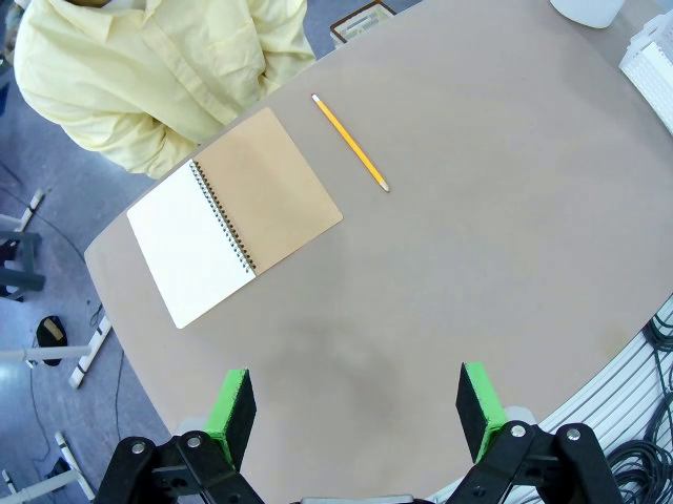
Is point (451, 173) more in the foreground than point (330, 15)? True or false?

true

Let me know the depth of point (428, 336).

45.4 centimeters

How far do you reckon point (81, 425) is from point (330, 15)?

238.9 centimeters

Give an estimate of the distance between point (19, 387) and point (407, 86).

251.0 centimeters

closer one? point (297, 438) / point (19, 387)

point (297, 438)

